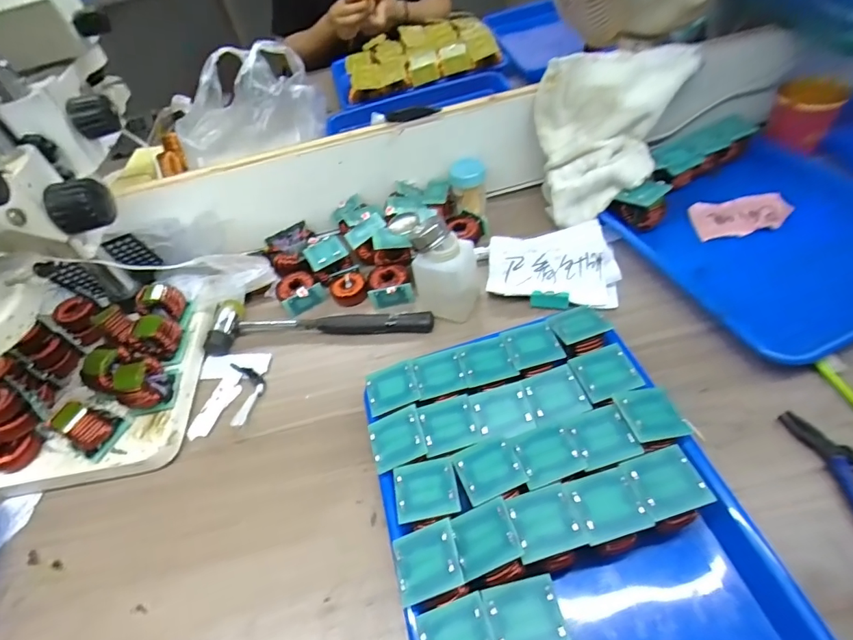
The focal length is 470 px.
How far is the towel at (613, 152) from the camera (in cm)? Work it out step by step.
Edge pixels: (586, 52), (586, 221)
True span across the view ≈ 20.3 cm
Apparent span = 221 - 52 = 169 px
Distance from the camera = focal length * true span / apparent span = 470 * 20.3 / 169 = 56.5 cm
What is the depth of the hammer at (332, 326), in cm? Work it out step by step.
Edge pixels: (205, 337), (431, 313)
True span across the view ≈ 26.2 cm
Apparent span = sqrt((431 - 205)^2 + (337 - 313)^2) = 227 px
Distance from the camera = focal length * true span / apparent span = 470 * 26.2 / 227 = 54.2 cm
